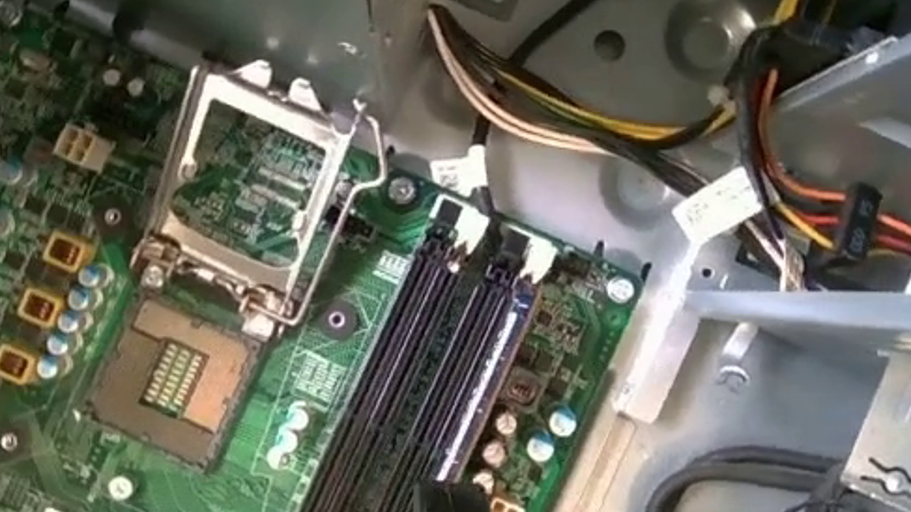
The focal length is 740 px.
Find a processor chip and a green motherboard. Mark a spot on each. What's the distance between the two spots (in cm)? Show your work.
Processor chip: at (176, 376), depth ≈ 22.2 cm
Green motherboard: at (85, 426), depth ≈ 22.2 cm
Gap in the image plane ≈ 3.2 cm
Depth gap = 22.2 - 22.2 = 0.0 cm
Distance = sqrt(gap in the image plane^2 + depth gap^2) = sqrt(3.2^2 + 0.0^2) = 3.2 cm
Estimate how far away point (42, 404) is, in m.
0.222
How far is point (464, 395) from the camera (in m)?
0.216
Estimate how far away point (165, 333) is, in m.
0.220
